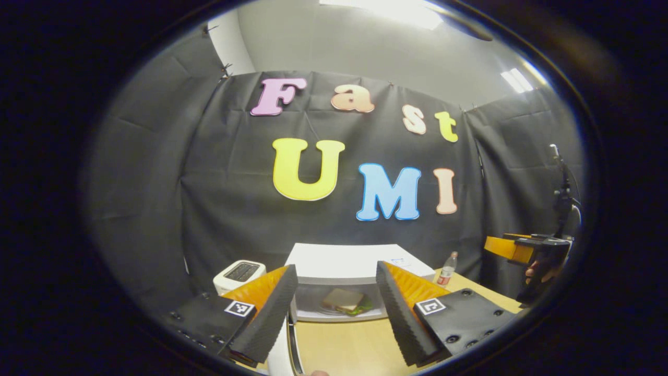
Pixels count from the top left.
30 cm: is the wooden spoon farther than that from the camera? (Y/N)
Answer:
I can't tell, because I don't see any wooden spoon.
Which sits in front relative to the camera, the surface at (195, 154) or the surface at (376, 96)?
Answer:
The closer one is the surface at (195, 154).
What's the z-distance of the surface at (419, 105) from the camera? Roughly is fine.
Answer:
Around 92 cm.
